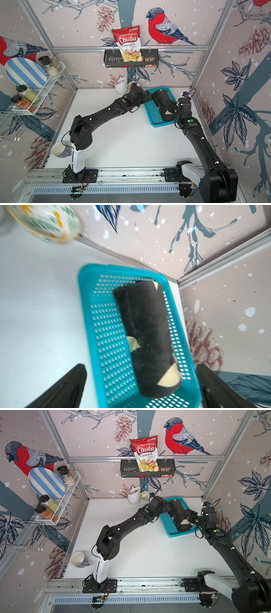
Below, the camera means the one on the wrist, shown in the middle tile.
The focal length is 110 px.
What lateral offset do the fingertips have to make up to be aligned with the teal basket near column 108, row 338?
Left 9.0 centimetres.
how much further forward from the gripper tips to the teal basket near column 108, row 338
16.7 centimetres.
